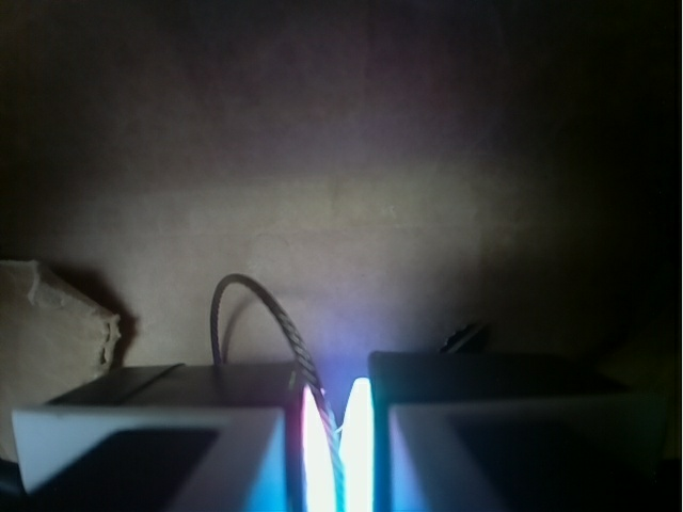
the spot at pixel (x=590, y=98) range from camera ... 2.4 in
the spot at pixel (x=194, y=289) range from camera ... 3.0 in
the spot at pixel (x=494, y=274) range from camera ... 2.7 in
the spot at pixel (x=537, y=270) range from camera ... 2.7 in
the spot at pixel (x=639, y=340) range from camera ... 2.6 in
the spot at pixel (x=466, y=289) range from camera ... 2.8 in
